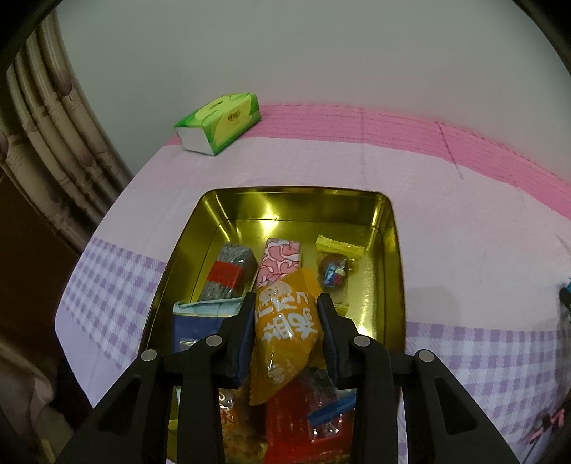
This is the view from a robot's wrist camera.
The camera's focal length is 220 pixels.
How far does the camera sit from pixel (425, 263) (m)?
Pixel (425, 263) sits about 0.180 m away.
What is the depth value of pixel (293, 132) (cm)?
Estimated at 33.5 cm.
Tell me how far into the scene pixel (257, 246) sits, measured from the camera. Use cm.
The depth is 21.6 cm.
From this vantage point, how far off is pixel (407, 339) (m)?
The camera is 0.147 m from pixel (407, 339).
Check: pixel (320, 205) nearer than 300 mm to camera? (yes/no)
yes
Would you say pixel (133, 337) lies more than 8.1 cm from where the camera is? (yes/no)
yes
